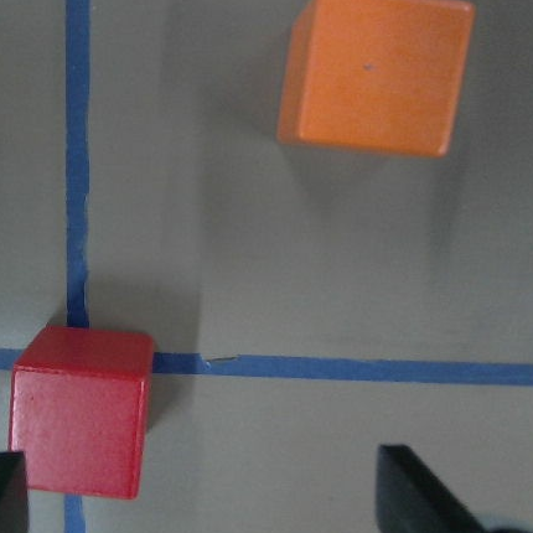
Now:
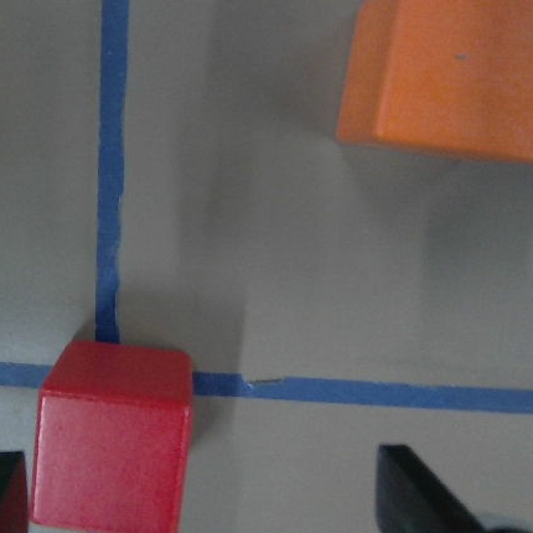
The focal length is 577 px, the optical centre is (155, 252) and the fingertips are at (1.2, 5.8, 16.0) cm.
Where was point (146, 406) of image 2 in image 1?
[108, 378]
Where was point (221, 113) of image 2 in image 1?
[174, 119]
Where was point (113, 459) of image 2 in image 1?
[79, 425]
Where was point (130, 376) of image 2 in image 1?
[96, 353]
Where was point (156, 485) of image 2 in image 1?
[118, 448]
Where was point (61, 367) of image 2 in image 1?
[33, 347]
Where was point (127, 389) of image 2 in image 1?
[91, 364]
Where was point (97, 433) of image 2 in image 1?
[64, 402]
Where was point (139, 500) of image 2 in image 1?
[103, 461]
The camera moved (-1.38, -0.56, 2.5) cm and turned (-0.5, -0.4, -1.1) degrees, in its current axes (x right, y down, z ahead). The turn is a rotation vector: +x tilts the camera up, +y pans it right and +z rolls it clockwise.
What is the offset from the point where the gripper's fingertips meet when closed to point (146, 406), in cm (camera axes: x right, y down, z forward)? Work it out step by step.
Same point in image 1: (108, 378)
Lens distortion: small
With the camera's turn undone = (108, 378) rotated by (0.5, 0.4, 1.1) degrees = (110, 372)
Parallax in x = 110 - 146 = -36 px
Pixels from centre = 110 - 155 = -45 px
Depth = (focal length * move right - pixels from centre * move ahead) / parallax = (577 * (-1.38) - (-45) * 2.5) / (-36) = (-796.26 - (-112.5)) / (-36) = -683.76 / (-36) = 19.0 cm
Right of the camera = (x - centre x) * depth / focal length = (146 - 155) * 19.0 / 577 = -0.3 cm
Down from the camera = (y - centre y) * depth / focal length = (406 - 252) * 19.0 / 577 = 5.1 cm
From the fingertips = (right, down, depth) - fingertips = (-0.3, 5.1, 19.0) - (1.2, 5.8, 16.0) = (-1.5, -0.7, 3.0) cm
Between the fingers? no
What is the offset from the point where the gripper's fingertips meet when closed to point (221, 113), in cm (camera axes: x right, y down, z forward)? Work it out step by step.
Same point in image 1: (174, 119)
Lens distortion: small
With the camera's turn undone = (174, 119) rotated by (0.5, 0.4, 1.1) degrees = (181, 114)
Parallax in x = 181 - 221 = -40 px
Pixels from centre = 181 - 155 = 26 px
Depth = (focal length * move right - pixels from centre * move ahead) / parallax = (577 * (-1.38) - 26 * 2.5) / (-40) = (-796.26 - 65) / (-40) = -861.26 / (-40) = 21.5 cm
Right of the camera = (x - centre x) * depth / focal length = (221 - 155) * 21.5 / 577 = 2.5 cm
Down from the camera = (y - centre y) * depth / focal length = (113 - 252) * 21.5 / 577 = -5.2 cm
From the fingertips = (right, down, depth) - fingertips = (2.5, -5.2, 21.5) - (1.2, 5.8, 16.0) = (1.3, -11.0, 5.5) cm
Between the fingers? no
